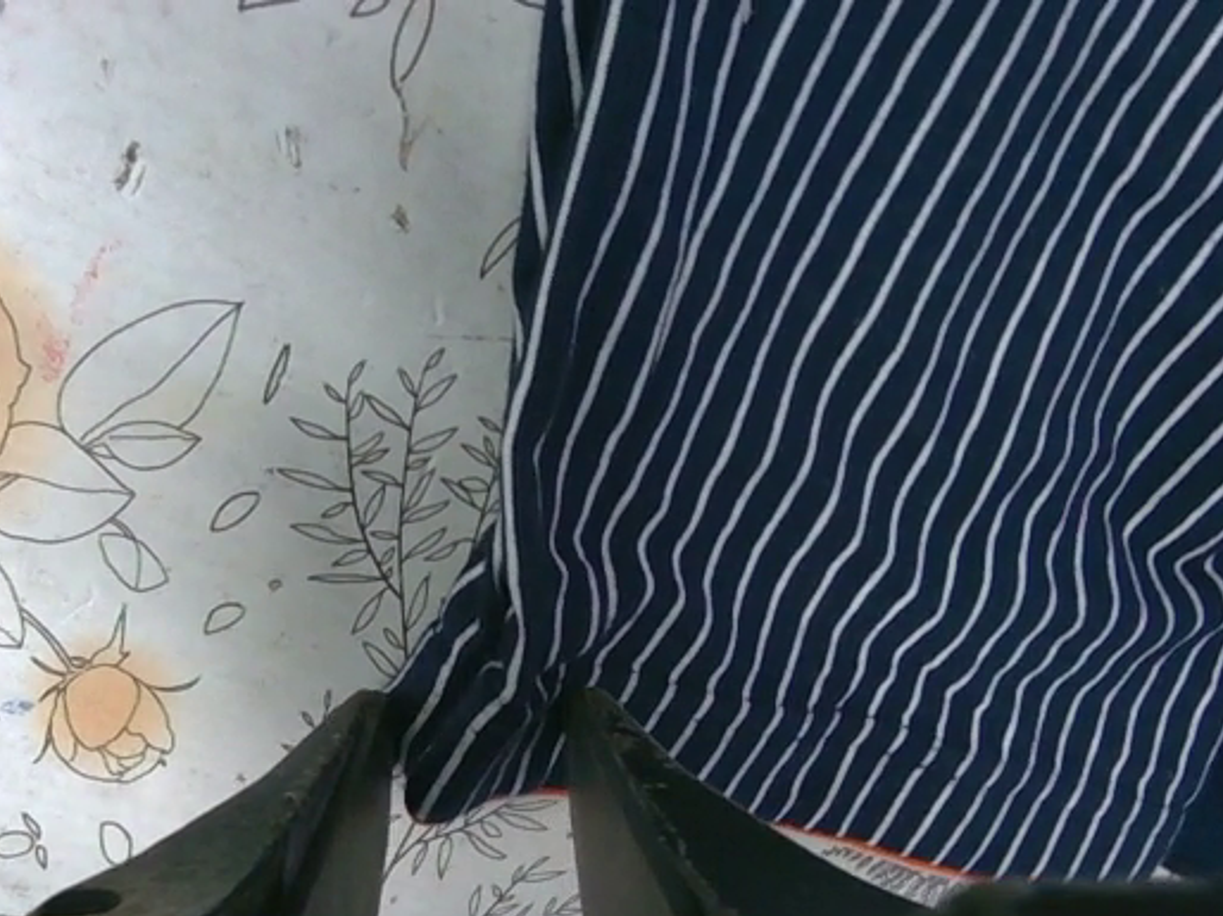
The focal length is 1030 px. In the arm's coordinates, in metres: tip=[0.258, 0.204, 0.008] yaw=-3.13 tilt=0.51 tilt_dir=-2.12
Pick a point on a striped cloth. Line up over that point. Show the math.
Striped cloth: at (993, 274)
Going straight down, the gripper lands at: (470, 700)
Error right in the picture ≈ 0.077 m
Error up in the picture ≈ 0.057 m
Picture right, in the arm's axes = (cos(yaw), sin(yaw)) = (cos(-3.13), sin(-3.13)) = (-1.000, -0.012)
Picture up, in the arm's axes = (-sin(yaw), cos(yaw)) = (0.012, -1.000)
Move = error right × picture right + error up × picture up = 0.077 × (-1.000, -0.012) + 0.057 × (0.012, -1.000) = (-0.076, -0.058) m
Target = tip + move = (0.258, 0.204) + (-0.076, -0.058) = (0.182, 0.146) m
Distance to move = √((-0.076)² + (-0.058)²) = 0.096 m
Lined up already (within 0.02 m)? 0.096 ≥ 0.02, so no
